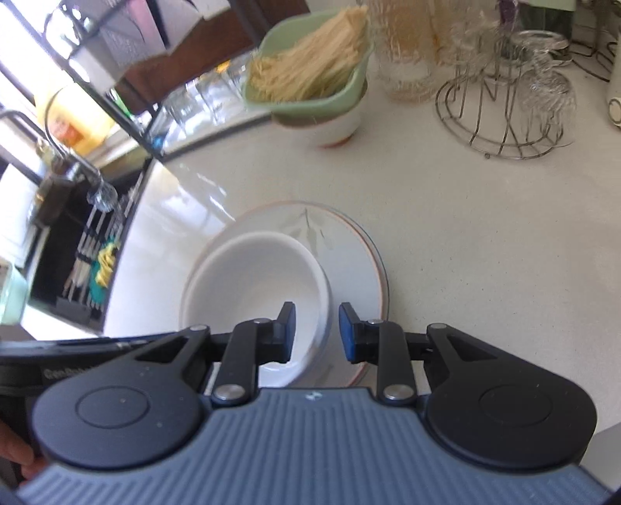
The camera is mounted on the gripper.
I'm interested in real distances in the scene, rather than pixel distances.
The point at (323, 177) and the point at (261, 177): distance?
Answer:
approx. 3.4 inches
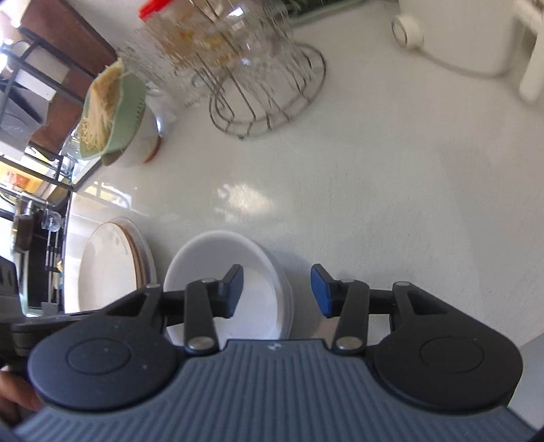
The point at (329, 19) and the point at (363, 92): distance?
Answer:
approx. 6.8 inches
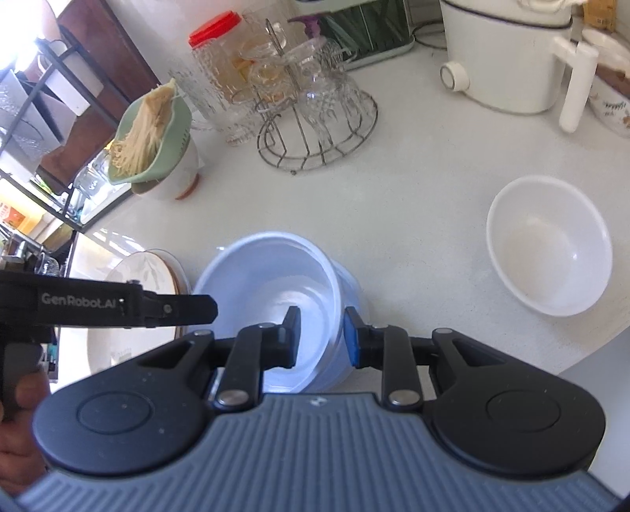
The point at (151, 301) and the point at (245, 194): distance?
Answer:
approx. 9.7 inches
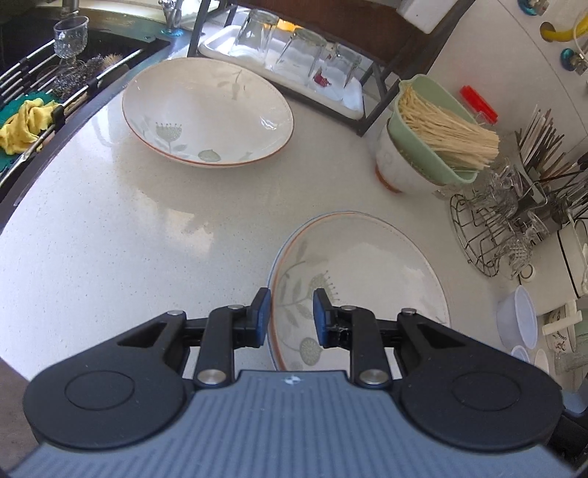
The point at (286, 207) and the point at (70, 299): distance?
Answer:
approx. 8.2 inches
